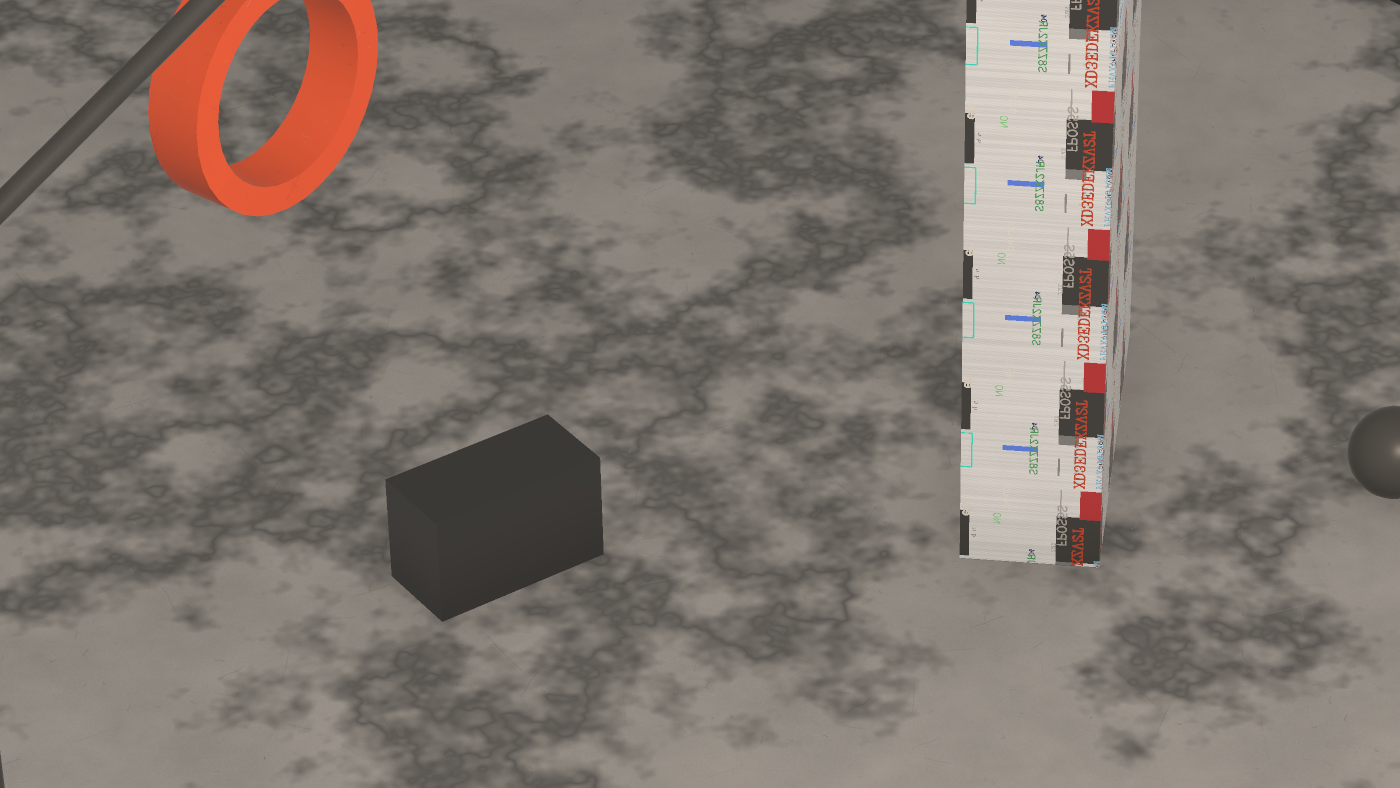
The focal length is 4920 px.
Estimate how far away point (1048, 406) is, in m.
2.022
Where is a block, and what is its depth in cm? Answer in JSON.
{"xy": [495, 517], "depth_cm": 203.3}
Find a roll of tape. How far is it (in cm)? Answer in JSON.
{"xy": [302, 132], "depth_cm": 184.1}
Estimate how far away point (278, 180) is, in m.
1.822
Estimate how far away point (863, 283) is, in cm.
225.1
